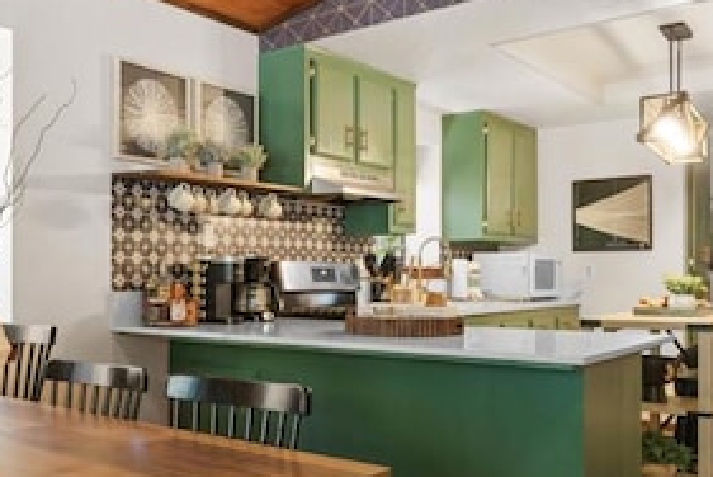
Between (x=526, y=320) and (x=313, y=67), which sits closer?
(x=313, y=67)

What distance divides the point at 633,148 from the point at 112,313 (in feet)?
15.2

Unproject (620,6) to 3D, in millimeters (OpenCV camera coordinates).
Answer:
(1048, -933, 3611)

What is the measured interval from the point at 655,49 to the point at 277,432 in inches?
165

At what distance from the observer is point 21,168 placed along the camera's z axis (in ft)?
9.93

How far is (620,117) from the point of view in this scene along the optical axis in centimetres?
655

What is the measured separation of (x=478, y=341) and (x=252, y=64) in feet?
6.61

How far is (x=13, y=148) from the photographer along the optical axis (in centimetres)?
300

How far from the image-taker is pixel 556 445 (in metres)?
2.45

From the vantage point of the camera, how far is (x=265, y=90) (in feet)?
13.5

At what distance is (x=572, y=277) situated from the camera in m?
6.90

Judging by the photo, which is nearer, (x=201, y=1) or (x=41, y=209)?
(x=41, y=209)

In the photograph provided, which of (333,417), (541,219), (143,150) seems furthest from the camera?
(541,219)

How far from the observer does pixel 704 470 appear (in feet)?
12.1

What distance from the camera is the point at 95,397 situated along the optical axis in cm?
230

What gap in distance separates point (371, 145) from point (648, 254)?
311 cm

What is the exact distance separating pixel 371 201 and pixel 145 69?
164 centimetres

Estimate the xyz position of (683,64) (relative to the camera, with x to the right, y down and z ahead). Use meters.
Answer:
(1.99, -1.05, 5.53)

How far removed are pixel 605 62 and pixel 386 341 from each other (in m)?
3.39

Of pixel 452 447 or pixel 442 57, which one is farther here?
pixel 442 57

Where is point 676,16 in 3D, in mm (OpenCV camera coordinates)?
(1591, -1110, 4545)

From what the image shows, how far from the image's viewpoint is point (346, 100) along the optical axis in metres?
4.25

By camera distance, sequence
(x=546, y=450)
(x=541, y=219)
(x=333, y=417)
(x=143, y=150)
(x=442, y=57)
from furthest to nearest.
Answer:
(x=541, y=219) > (x=442, y=57) > (x=143, y=150) > (x=333, y=417) > (x=546, y=450)
